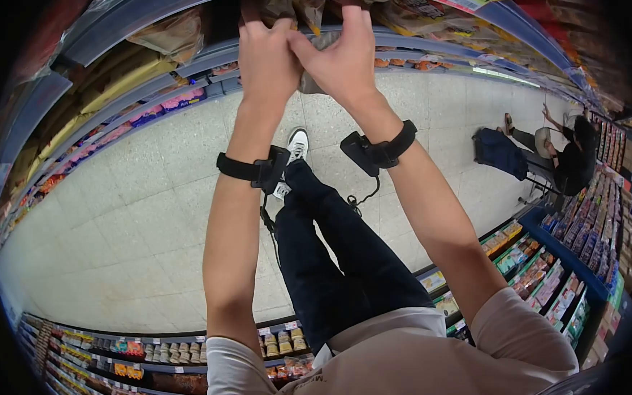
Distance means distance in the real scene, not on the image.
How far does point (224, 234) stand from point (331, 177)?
1.02m

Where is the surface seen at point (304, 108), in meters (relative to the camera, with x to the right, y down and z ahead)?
(-0.058, -0.440, 1.044)

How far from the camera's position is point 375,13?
1.038ft

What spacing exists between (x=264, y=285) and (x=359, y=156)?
1334 millimetres

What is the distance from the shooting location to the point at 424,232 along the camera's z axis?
0.29m

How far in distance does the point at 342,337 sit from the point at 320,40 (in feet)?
1.81

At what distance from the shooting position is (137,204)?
972mm

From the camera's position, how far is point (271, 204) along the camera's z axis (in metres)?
1.25

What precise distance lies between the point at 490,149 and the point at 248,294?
1.76 metres

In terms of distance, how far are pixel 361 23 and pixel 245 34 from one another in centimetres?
14.9

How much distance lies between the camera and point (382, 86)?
1082mm

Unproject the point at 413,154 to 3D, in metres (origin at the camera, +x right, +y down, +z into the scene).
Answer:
(0.121, -0.054, 0.253)

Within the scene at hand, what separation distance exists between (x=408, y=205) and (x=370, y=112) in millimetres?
140

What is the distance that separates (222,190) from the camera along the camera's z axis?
0.841ft

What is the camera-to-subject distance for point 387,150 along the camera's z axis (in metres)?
0.26

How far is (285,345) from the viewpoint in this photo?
1.43 meters

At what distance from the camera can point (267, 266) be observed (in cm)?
136.6

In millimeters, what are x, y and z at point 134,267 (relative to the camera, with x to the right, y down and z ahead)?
(-1270, 482, 1102)
